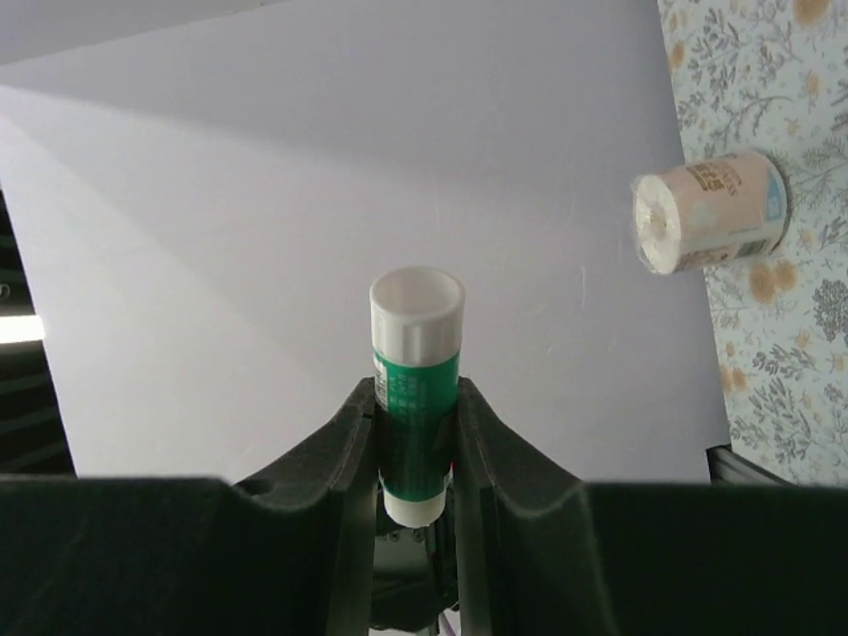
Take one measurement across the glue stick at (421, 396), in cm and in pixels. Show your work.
Physical span ≈ 1.8 cm
Edges: (376, 396), (456, 396)
Span in pixels = 456 − 376 = 80 px
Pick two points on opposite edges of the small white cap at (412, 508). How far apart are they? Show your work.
Physical span ≈ 1.5 cm
Edges: (385, 508), (442, 509)
Span in pixels = √((442 − 385)² + (509 − 508)²) = 57 px
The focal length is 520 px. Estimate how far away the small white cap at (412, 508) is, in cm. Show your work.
Distance = focal length × physical span ÷ span in pixels = 520 × 1.5 ÷ 57 = 13.7 cm
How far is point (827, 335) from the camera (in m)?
0.473
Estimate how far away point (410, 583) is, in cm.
23.7
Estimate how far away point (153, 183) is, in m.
0.749
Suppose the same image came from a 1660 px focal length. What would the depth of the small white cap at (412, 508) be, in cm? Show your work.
Distance = focal length × physical span ÷ span in pixels = 1660 × 1.5 ÷ 57 = 43.7 cm
